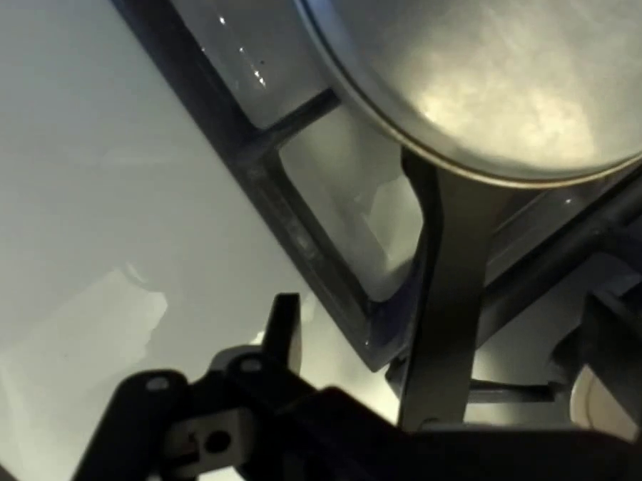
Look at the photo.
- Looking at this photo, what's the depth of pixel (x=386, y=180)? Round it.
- Approximately 24 centimeters.
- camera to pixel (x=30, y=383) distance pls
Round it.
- Estimated at 21 centimeters.
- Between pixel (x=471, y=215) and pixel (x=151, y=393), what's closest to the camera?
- Pixel (x=151, y=393), by the look of it.
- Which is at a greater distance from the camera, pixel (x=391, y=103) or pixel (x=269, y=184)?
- Pixel (x=269, y=184) is farther.
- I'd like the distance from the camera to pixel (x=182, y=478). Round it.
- Depth: 11 centimeters.
